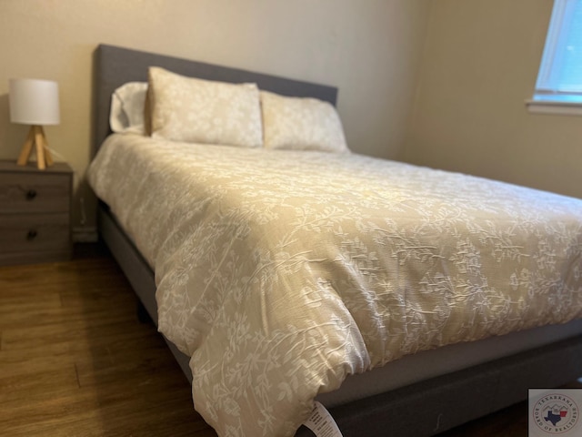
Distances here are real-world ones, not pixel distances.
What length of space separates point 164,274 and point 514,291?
940 mm

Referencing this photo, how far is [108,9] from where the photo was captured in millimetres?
2256

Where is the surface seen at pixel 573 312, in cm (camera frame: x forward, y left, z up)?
(128, -85, -28)

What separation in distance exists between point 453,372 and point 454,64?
2.67 metres

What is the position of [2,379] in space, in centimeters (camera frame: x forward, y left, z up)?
(127, 86, -48)

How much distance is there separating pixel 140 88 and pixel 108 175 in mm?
600

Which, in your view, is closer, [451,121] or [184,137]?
[184,137]

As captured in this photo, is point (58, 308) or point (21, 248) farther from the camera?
point (21, 248)

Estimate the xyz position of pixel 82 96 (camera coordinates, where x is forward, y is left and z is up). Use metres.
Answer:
(2.32, 1.15, 0.67)

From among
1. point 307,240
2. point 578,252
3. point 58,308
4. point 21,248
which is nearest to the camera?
point 307,240

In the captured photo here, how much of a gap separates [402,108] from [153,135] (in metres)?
2.14

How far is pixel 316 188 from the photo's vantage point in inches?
48.9

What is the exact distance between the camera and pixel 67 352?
1.44 metres

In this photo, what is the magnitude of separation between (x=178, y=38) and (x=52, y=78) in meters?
0.72

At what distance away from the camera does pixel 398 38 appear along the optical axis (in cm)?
325

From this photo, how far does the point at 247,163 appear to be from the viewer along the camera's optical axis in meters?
1.65

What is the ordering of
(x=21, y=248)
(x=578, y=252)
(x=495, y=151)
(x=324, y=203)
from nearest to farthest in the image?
(x=324, y=203) → (x=578, y=252) → (x=21, y=248) → (x=495, y=151)

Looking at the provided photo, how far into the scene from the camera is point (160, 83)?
2176mm

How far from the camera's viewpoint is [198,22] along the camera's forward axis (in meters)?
2.48

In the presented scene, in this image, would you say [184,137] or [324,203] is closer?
[324,203]

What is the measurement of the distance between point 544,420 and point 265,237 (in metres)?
1.07

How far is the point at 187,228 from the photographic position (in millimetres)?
1150

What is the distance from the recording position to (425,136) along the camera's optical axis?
343 cm
